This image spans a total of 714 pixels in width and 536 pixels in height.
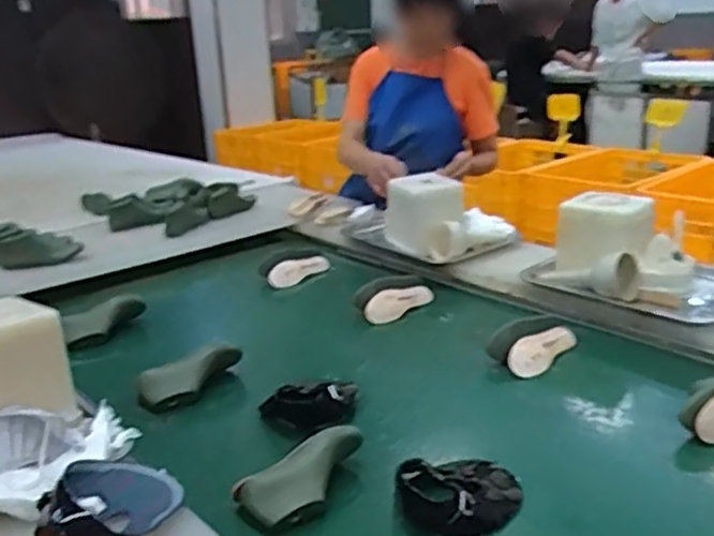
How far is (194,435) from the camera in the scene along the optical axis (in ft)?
3.654

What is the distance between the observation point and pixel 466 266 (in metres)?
1.676

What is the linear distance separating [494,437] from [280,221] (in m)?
1.237

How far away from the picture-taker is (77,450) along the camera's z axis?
2.935 feet

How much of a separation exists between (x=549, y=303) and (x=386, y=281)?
0.356 metres

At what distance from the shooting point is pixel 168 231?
2095mm

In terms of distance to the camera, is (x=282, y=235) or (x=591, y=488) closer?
(x=591, y=488)

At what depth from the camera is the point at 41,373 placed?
1.007m

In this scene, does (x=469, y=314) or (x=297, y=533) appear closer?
(x=297, y=533)

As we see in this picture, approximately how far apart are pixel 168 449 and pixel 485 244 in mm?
962

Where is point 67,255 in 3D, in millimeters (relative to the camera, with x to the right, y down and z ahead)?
(-741, -32, 1849)

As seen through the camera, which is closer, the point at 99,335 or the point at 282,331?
the point at 99,335

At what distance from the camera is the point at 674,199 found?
2.425m

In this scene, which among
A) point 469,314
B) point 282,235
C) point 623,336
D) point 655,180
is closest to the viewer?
point 623,336

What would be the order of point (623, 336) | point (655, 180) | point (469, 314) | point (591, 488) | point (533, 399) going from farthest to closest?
point (655, 180) → point (469, 314) → point (623, 336) → point (533, 399) → point (591, 488)

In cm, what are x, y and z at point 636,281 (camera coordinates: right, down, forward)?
(55.0, 2.6, 142.6)

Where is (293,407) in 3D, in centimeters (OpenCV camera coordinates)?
(-9.7, 21.4, 110.4)

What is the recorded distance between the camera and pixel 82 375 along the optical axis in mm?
1424

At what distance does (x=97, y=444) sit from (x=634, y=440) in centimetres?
75.1

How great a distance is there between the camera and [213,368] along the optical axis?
4.084 feet

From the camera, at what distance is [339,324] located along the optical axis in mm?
1540

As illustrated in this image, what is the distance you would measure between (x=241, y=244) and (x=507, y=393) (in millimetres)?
1036

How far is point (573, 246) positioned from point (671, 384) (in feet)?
1.301
